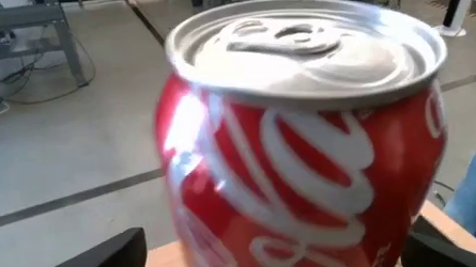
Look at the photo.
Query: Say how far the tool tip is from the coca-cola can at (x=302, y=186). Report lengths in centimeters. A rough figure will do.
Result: 4 cm
